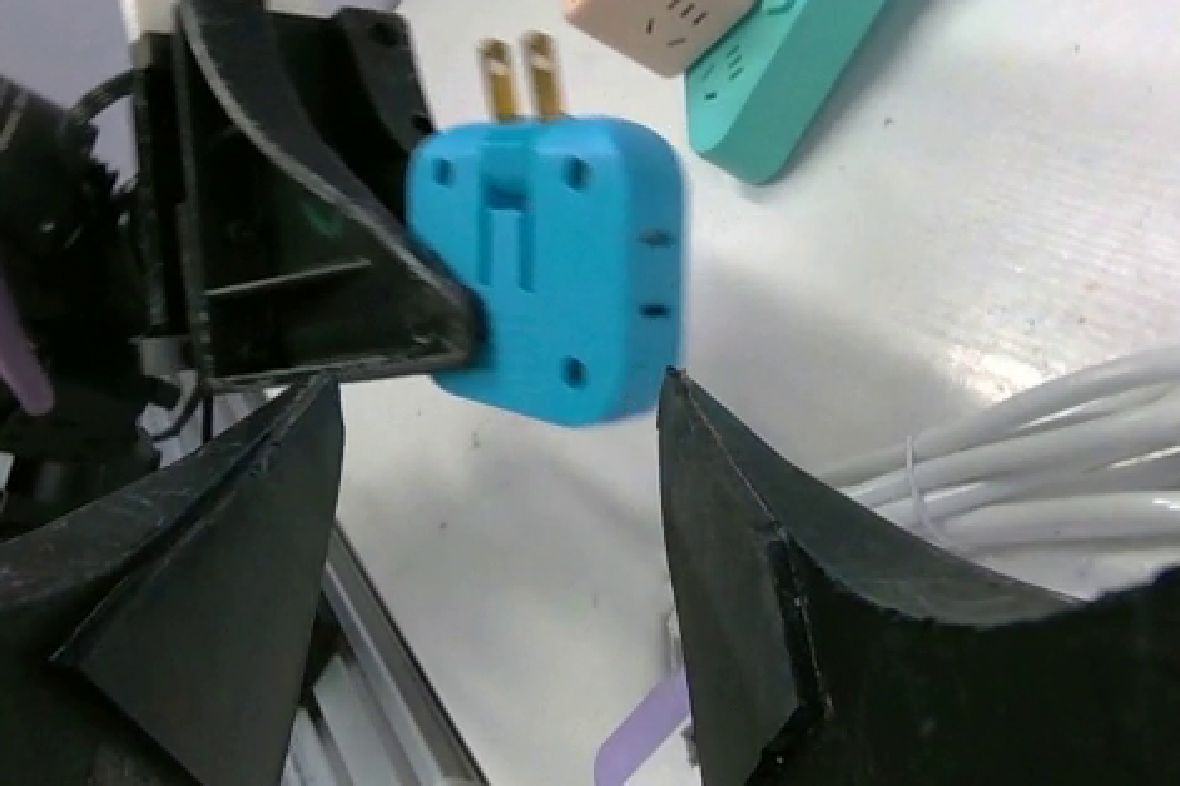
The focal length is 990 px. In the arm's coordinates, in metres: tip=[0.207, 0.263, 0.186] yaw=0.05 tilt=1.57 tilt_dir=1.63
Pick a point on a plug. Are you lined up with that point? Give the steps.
Plug: pixel (552, 211)
Going straight down, the gripper lands at: (1023, 671)
Offset right in the image ≈ 0.002 m
Offset up in the image ≈ 0.045 m
Image right, in the arm's axes = (cos(yaw), sin(yaw)) = (cos(0.05), sin(0.05)) = (0.999, 0.050)
Image up, in the arm's axes = (-sin(yaw), cos(yaw)) = (-0.050, 0.999)
Move = offset right × image right + offset up × image up = 0.002 × (0.999, 0.050) + 0.045 × (-0.050, 0.999) = (0.000, 0.045) m
New position = tip + move = (0.207, 0.263) + (0.000, 0.045) = (0.207, 0.308) m
Length of the move = √(0.000² + 0.045²) = 0.045 m
Lined up (within 0.02 m)? 0.045 ≥ 0.02, so no
